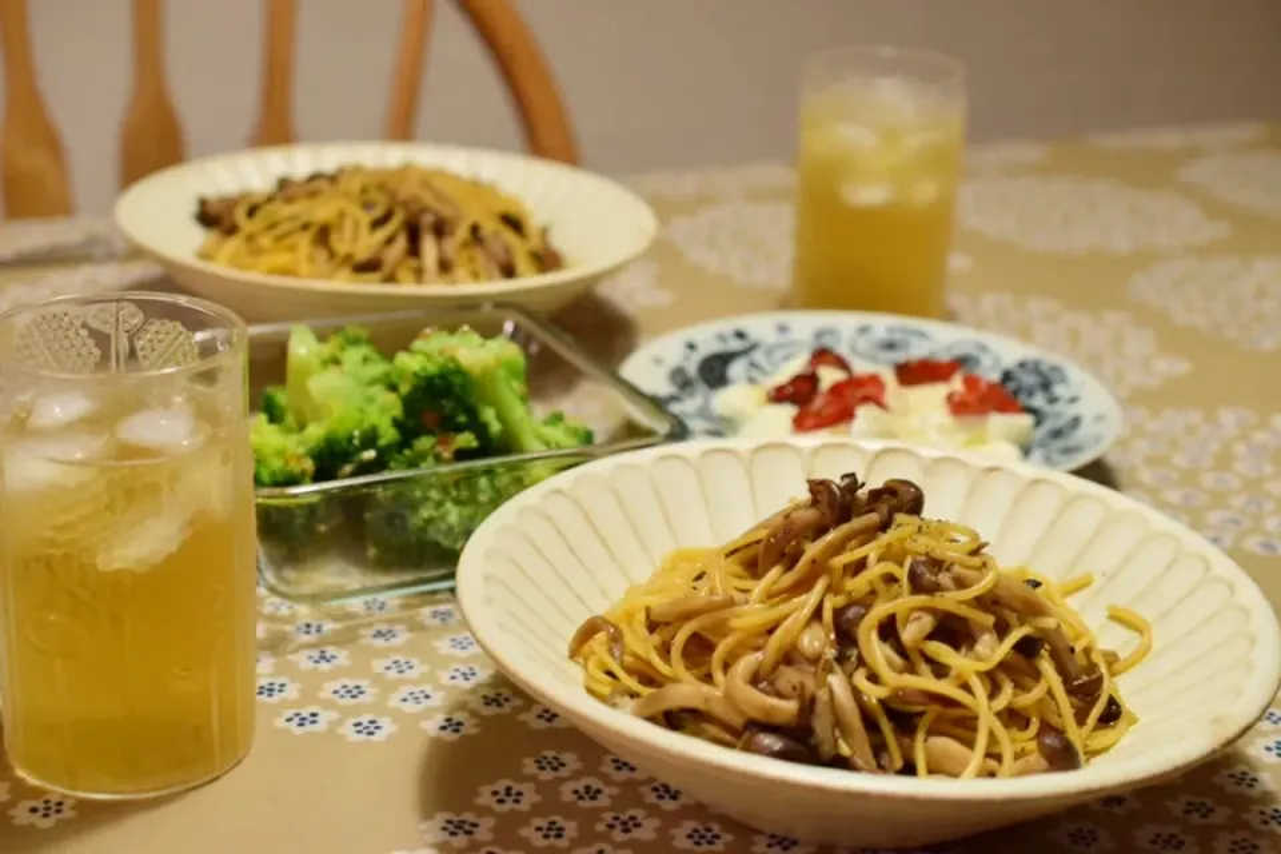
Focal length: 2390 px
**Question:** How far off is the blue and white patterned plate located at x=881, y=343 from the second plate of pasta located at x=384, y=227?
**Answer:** 21.5 centimeters

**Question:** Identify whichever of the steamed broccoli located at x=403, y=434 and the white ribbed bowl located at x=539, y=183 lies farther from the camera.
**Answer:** the white ribbed bowl

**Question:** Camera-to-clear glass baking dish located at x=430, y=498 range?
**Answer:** 78.7 centimeters

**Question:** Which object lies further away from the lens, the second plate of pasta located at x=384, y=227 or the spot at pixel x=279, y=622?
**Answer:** the second plate of pasta located at x=384, y=227

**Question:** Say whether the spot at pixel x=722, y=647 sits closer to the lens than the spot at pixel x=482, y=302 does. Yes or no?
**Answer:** yes

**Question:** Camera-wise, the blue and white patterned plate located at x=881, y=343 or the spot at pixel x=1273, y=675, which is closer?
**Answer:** the spot at pixel x=1273, y=675

